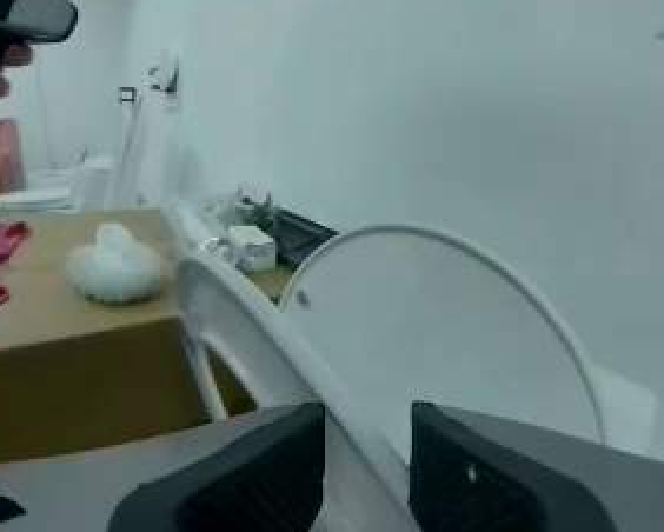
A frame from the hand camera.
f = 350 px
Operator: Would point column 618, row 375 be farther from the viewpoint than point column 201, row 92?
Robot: No.
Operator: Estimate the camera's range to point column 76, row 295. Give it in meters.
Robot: 0.435 m.
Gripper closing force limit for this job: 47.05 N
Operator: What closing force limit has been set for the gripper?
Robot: The gripper's closing force limit is 47.05 N.
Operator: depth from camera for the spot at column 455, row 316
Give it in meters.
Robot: 0.233 m.
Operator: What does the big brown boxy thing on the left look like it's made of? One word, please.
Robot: Cardboard
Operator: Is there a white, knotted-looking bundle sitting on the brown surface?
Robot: Yes, on the left.
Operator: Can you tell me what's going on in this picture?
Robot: Two dark gripper jaws point toward large white rounded objects near a pale wall, with a brown surface holding a white bundle and assorted items on the left.
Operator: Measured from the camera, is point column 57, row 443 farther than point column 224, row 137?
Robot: No.
